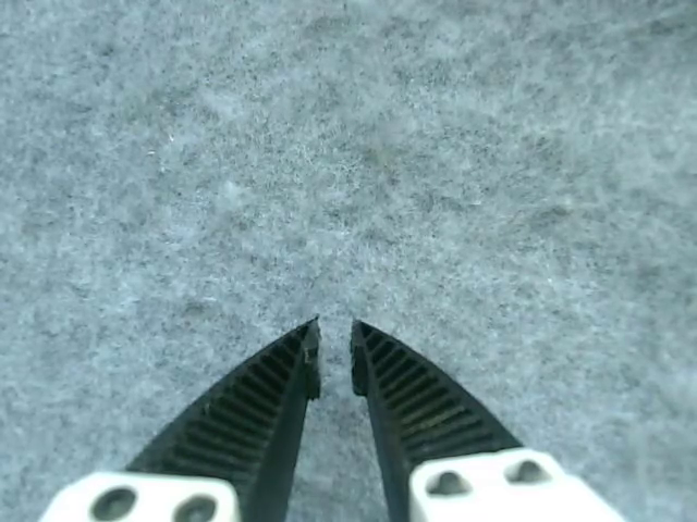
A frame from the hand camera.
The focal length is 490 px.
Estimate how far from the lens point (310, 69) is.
0.139 metres

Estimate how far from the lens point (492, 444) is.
0.083 metres

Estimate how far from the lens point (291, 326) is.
0.136 metres

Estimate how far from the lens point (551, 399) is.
0.127 metres

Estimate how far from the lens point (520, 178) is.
0.132 metres

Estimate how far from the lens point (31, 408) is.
0.141 metres

